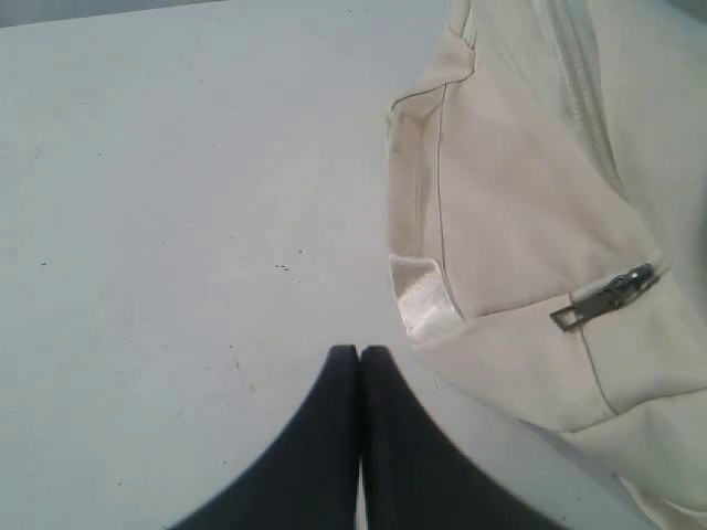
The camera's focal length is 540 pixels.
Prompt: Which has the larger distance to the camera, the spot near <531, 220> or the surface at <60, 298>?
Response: The surface at <60, 298>

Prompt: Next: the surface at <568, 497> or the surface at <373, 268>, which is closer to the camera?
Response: The surface at <568, 497>

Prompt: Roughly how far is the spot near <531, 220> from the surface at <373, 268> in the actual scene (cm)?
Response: Approx. 10.5 cm

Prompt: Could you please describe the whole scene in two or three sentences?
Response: A pale, flat surface with small dark specks and scuffs fills much of the view. On the right lies a cream-coloured fabric item with seams, folds and zips, one of which has a dark metal pull. The dark, pointed jaws of a gripper reach in from the bottom edge, close together.

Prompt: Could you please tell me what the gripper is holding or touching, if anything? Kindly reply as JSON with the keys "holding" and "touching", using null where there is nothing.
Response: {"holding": null, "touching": null}

